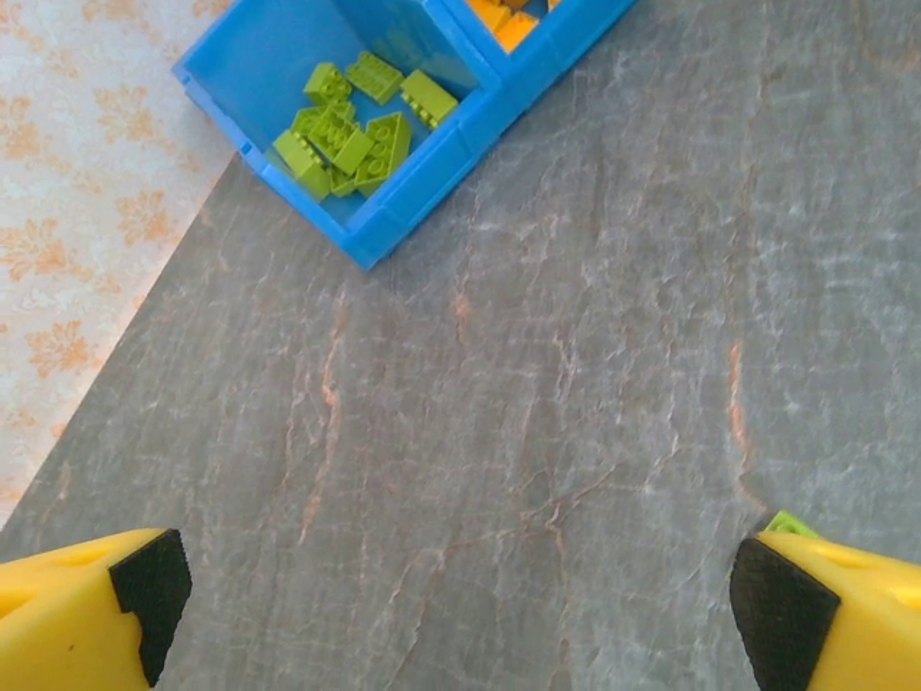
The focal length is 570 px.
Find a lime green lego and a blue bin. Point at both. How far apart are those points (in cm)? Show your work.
Lime green lego: at (376, 78), depth ≈ 49.7 cm
Blue bin: at (248, 71), depth ≈ 47.4 cm
Difference in the image plane ≈ 10.5 cm
Depth difference = 49.7 - 47.4 = 2.3 cm
Distance = √(difference in the image plane² + depth difference²) = √(10.5² + 2.3²) = 10.7 cm
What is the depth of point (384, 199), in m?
0.37
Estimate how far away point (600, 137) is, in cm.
38.1
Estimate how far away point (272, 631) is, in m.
0.35
